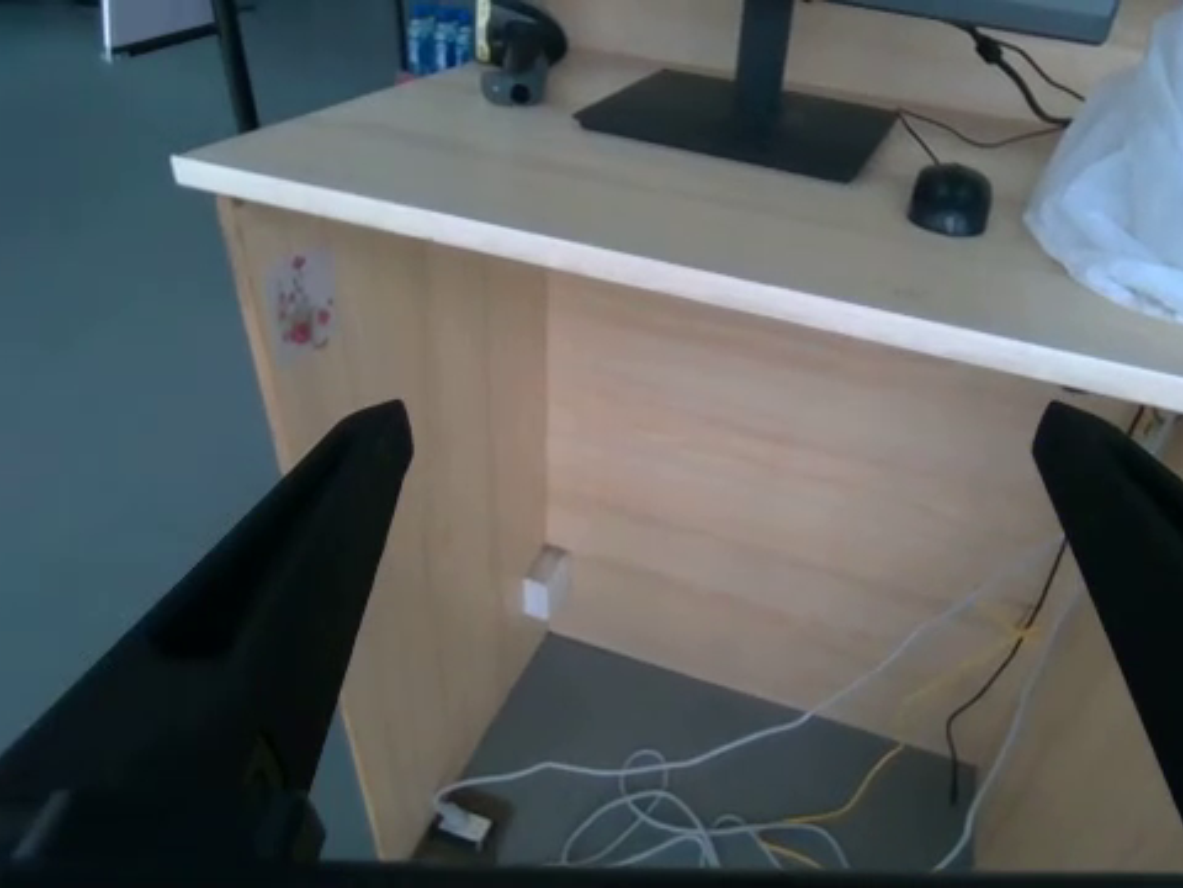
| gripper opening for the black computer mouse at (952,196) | 1.9 inches |
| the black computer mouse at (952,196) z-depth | 21.0 inches |
